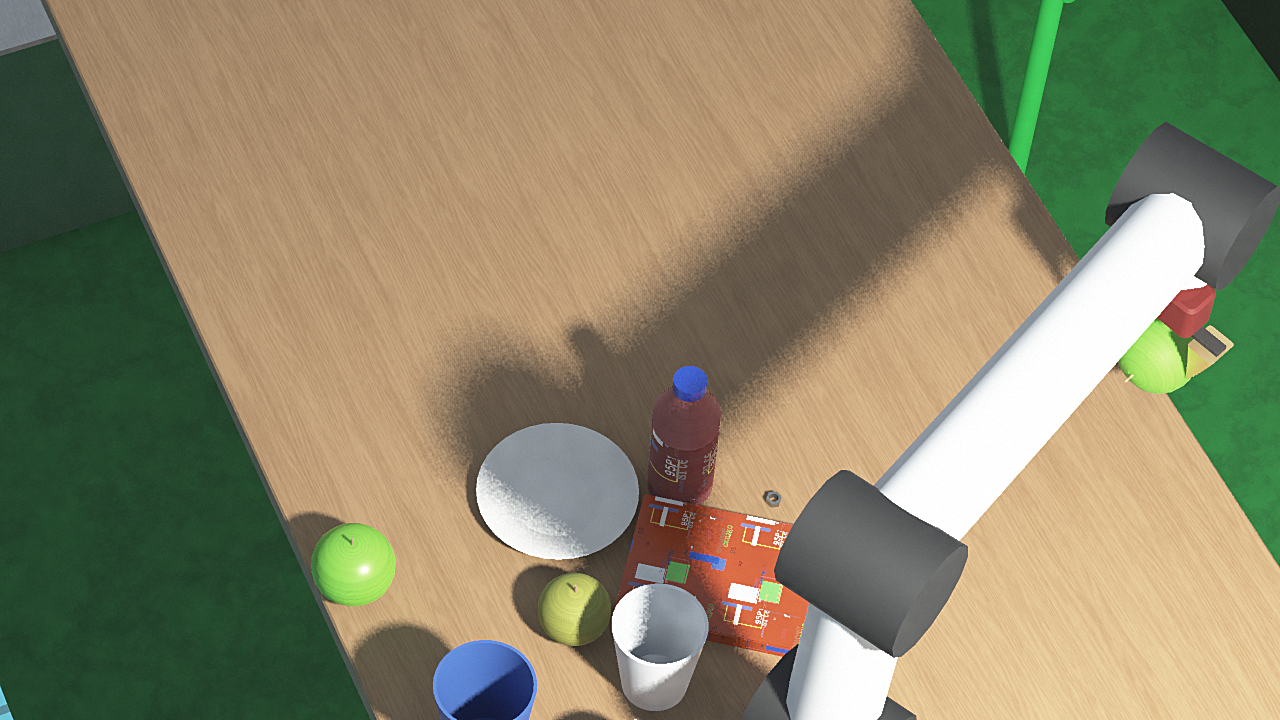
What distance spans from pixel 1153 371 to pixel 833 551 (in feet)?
1.949

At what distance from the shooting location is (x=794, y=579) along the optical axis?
2.556 metres

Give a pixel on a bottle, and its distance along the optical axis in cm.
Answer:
(684, 439), 296.7 cm

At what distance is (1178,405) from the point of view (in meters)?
4.254

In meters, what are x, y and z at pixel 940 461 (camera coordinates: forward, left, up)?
(2.591, -0.234, -0.079)

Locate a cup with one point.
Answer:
[658,644]

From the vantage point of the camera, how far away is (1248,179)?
279.3cm

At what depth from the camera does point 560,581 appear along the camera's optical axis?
9.662ft

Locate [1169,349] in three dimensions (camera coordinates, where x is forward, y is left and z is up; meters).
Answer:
(3.007, -0.478, 0.009)

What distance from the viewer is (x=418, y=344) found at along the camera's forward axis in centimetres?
315.5

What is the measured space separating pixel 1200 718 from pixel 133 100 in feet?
3.965

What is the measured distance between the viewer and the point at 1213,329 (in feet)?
9.721

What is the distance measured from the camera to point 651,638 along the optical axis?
9.676ft

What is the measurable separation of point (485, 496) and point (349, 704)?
3.179ft

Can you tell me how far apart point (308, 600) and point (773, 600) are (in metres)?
1.162

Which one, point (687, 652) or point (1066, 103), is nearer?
point (687, 652)

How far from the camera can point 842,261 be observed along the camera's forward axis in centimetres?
323.6

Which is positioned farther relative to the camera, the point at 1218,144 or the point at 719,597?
the point at 1218,144

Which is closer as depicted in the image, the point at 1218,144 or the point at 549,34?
the point at 549,34
